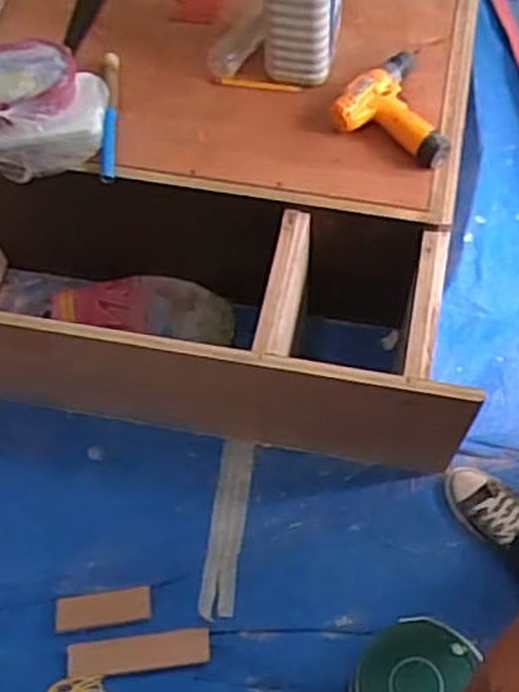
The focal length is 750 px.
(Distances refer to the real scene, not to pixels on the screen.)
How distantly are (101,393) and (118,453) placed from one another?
0.127 meters

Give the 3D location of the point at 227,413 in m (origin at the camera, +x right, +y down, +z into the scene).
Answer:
(-0.052, 0.111, 1.218)

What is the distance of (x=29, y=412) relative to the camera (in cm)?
137.0

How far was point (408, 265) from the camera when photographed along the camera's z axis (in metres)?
1.473

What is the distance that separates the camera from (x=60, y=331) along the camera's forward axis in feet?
3.650

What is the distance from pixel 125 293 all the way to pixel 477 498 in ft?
2.477

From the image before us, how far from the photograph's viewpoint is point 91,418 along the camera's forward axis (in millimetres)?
1369

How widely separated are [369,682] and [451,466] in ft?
1.444

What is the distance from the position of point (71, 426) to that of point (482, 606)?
0.782 m

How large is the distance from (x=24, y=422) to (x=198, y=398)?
14.66 inches

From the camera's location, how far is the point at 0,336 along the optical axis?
1160 millimetres

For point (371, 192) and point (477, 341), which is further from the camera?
point (477, 341)

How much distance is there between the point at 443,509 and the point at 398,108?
2.231 ft

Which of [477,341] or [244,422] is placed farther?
[477,341]

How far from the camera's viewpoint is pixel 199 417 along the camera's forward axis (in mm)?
1269

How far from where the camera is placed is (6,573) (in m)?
1.245

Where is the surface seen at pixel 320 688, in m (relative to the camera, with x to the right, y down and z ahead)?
(0.096, 0.548, 1.154)

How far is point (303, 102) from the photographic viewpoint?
1267mm

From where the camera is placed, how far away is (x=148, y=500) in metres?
1.295

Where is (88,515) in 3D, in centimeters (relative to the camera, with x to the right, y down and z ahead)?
(-29.2, 29.3, 128.8)
